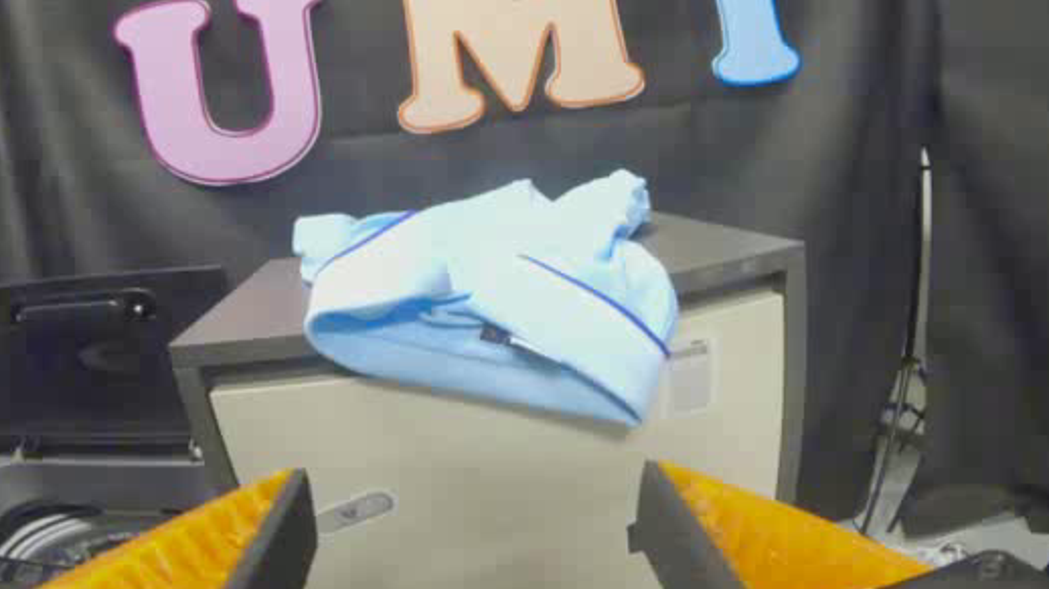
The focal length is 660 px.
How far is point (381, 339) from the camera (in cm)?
30.7
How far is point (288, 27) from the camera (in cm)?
81.3
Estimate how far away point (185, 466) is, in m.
0.563
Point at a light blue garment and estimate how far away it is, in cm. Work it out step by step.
Location: (487, 294)
Opposite edges: (306, 329), (673, 292)
Apparent size = sqrt((673 - 306)**2 + (329 - 292)**2) = 369 px
True size ~ 18.3 cm
Distance from the camera = focal length * true size / apparent size = 660 * 18.3 / 369 = 32.7 cm
